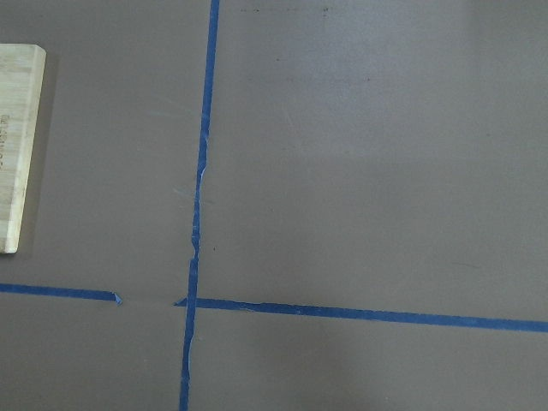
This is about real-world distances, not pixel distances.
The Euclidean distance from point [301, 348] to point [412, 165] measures 8.6in.
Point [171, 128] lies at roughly 17.4in from the camera.
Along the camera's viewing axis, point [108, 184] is 17.5in out.
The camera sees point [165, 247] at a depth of 16.9in.
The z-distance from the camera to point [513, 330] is 14.9in.
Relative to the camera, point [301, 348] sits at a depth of 15.8in.
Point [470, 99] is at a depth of 16.0in.
